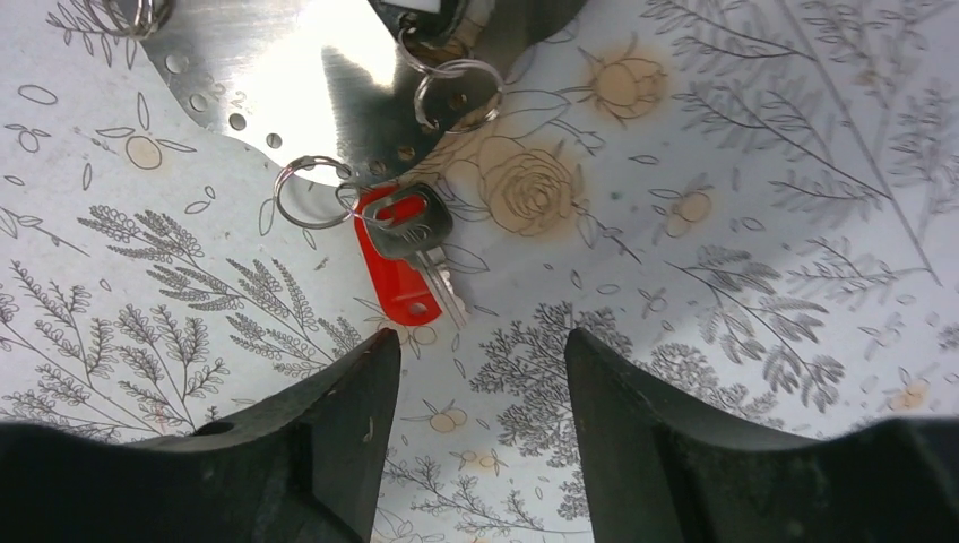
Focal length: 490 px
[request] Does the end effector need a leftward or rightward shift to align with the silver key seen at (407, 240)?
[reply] I'm going with left.
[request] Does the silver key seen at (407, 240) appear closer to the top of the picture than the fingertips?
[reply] Yes.
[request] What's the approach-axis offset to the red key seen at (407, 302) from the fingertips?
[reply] Something like 14 mm.
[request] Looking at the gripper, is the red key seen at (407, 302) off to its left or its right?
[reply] For the red key seen at (407, 302), it's left.
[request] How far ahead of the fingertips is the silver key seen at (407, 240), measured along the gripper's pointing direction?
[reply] 21 mm forward.
